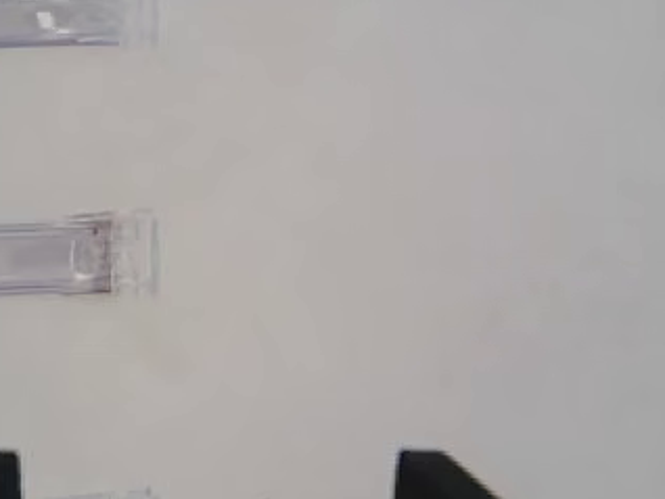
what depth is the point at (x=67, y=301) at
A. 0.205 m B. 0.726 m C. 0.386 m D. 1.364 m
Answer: C. 0.386 m
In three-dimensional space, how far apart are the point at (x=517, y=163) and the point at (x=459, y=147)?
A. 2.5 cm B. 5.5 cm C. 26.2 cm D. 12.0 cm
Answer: A. 2.5 cm
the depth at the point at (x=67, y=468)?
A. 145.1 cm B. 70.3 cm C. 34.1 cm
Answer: C. 34.1 cm
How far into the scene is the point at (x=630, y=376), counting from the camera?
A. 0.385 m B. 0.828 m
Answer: A. 0.385 m
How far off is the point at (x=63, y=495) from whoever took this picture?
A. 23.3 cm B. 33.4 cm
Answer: B. 33.4 cm
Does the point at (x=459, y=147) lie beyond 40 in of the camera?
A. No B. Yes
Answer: A. No
